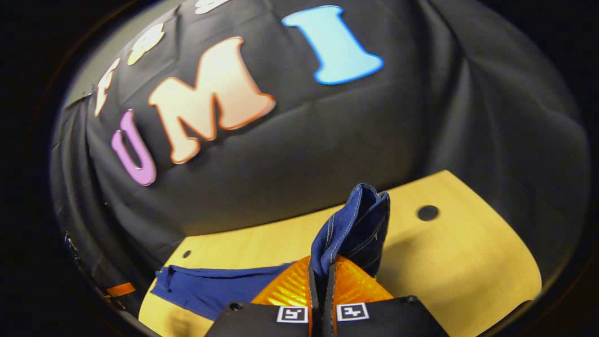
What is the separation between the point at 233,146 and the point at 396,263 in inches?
18.57

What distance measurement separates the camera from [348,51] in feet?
1.044

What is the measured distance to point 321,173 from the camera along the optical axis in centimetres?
46.6

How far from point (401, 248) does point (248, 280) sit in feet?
1.070

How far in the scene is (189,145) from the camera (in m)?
0.451

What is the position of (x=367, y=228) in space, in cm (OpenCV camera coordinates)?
(5.5, 5.6, 13.4)

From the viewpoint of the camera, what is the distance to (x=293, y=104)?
0.395 m

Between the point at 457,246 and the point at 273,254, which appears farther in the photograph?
the point at 273,254

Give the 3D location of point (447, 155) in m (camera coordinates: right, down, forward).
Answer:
(0.435, -0.052, 0.405)

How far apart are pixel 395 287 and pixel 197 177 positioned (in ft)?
1.922

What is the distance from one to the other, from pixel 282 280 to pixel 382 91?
442 millimetres

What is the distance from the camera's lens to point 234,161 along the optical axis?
472 mm

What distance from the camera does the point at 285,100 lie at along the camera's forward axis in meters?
0.391

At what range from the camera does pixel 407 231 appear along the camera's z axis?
0.972 ft

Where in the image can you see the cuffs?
(355, 223)

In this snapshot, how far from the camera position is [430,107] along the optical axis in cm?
36.2

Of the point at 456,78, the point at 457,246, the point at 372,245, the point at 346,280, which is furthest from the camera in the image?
the point at 456,78
